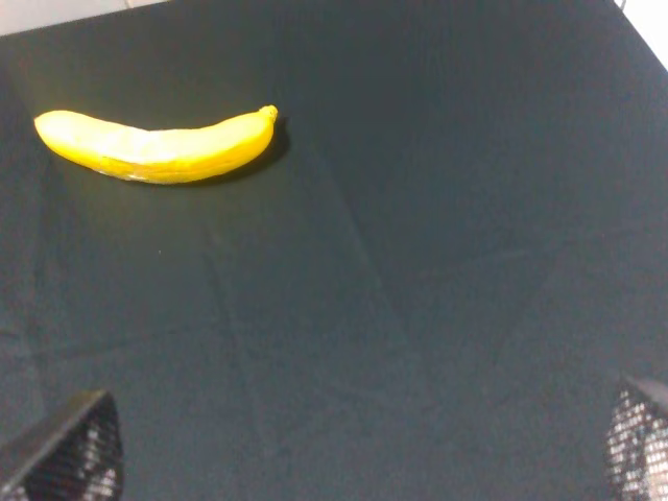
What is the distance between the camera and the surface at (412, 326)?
39.4 centimetres

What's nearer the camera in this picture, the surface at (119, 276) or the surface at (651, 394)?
The surface at (651, 394)

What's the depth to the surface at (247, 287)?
42.1 centimetres

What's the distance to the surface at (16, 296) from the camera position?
43.6 centimetres

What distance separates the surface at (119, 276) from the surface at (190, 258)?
5.0 centimetres

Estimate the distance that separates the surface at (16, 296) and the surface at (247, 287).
16.1 centimetres

